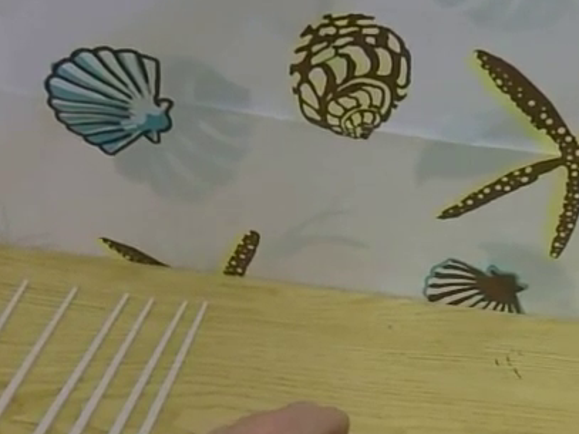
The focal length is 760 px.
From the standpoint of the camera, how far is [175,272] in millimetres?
685

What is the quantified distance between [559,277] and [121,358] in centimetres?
37.0

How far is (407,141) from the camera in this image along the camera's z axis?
562mm

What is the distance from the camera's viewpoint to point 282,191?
61.7 cm

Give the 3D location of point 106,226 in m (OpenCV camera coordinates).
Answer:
(-0.154, 0.011, 0.677)

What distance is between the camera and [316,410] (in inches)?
15.18

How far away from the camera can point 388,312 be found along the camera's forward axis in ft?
2.143

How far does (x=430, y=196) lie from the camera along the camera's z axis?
0.594 m

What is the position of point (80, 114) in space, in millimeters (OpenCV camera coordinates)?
(-150, -81, 589)

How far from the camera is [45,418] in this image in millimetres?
555

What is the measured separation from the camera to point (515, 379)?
0.595 metres

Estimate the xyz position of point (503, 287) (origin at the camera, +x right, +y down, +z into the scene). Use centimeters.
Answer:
(18.8, 6.8, 64.3)

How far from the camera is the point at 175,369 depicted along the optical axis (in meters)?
0.596
